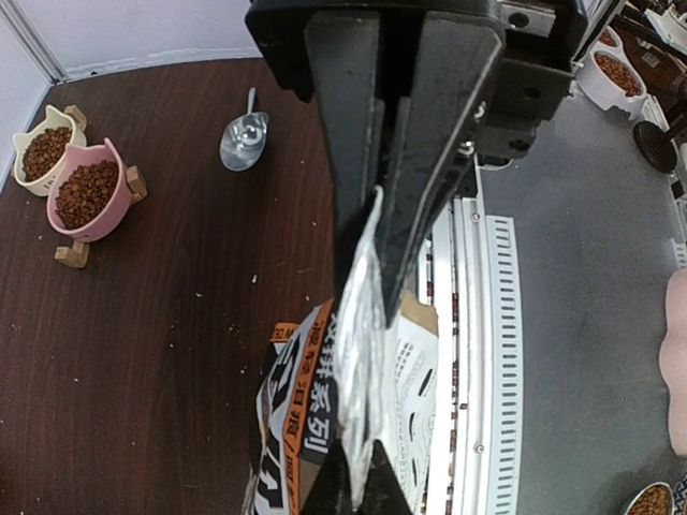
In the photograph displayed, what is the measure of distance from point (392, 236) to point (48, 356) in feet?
1.661

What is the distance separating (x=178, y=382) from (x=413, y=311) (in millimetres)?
303

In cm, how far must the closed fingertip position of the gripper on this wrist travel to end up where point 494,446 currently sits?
33.5

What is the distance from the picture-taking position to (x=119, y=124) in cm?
45.7

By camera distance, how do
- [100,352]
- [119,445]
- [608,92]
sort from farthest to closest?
[608,92] > [100,352] > [119,445]

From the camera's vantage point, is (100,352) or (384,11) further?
(100,352)

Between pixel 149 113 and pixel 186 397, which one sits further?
pixel 149 113

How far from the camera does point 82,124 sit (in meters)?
0.442

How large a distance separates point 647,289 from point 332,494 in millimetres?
564

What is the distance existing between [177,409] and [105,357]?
0.379 feet

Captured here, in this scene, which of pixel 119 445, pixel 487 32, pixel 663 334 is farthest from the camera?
pixel 663 334

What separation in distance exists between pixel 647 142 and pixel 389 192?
27.52 inches

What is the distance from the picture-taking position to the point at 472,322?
39.2 cm

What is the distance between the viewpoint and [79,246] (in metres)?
0.378

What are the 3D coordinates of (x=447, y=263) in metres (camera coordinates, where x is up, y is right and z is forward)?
(0.006, 0.110, 0.412)

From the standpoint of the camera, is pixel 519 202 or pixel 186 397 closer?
pixel 186 397

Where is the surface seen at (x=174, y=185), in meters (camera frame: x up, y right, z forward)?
(0.110, -0.235, 0.428)

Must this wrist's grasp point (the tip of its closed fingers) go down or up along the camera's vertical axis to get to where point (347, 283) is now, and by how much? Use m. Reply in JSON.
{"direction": "up", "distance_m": 0.049}

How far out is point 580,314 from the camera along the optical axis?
0.398 metres

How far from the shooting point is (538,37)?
8.2 centimetres

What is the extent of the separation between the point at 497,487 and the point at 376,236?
0.392 metres

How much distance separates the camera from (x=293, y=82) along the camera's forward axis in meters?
0.123

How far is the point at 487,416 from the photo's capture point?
0.360 metres

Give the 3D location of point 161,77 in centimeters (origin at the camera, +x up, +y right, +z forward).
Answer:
(31.7, -31.9, 48.7)

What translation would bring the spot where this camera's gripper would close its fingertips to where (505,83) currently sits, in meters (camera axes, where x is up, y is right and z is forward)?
(0.114, 0.049, 0.009)

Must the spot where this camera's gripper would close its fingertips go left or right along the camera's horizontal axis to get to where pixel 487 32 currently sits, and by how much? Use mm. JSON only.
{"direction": "right", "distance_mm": 32}

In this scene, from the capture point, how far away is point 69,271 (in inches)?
15.18
